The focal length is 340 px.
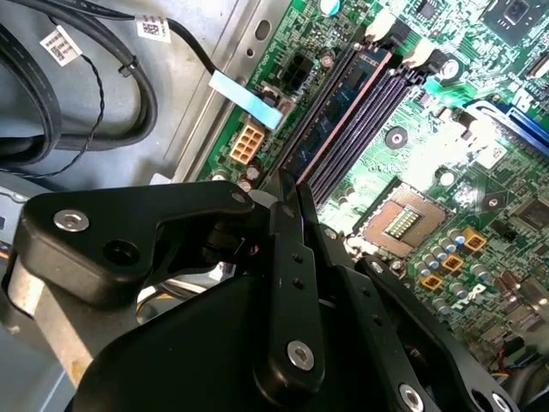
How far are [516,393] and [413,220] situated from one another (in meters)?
0.115

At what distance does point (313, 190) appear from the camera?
18.5cm

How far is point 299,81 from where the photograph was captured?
0.155 m

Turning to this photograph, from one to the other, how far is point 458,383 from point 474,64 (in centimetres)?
14.5

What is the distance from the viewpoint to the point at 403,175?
0.615 feet

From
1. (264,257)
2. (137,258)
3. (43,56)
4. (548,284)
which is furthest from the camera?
(548,284)

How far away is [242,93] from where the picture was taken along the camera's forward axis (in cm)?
14.9

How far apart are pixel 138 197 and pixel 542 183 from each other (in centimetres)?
21.6

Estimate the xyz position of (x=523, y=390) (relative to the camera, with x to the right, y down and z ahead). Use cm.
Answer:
(14.3, 10.6, 19.3)

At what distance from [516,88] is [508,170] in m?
0.045

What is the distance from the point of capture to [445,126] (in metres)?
0.175

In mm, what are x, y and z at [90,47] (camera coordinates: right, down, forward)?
(-87, -75, 160)

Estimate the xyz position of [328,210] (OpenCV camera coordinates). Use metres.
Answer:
(0.032, 0.003, 0.198)

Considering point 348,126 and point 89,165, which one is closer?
point 348,126

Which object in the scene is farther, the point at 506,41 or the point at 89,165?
the point at 89,165

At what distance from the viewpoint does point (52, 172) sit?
197mm

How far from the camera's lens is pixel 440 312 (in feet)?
0.756

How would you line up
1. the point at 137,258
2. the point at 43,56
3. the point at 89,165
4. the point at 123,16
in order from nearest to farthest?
the point at 137,258 < the point at 123,16 < the point at 43,56 < the point at 89,165

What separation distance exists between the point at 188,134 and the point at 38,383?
14.0 cm

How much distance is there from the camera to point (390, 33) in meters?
0.139

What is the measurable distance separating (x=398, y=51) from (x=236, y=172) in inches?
3.78

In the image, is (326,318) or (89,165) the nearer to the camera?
(326,318)

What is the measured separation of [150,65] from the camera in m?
0.170
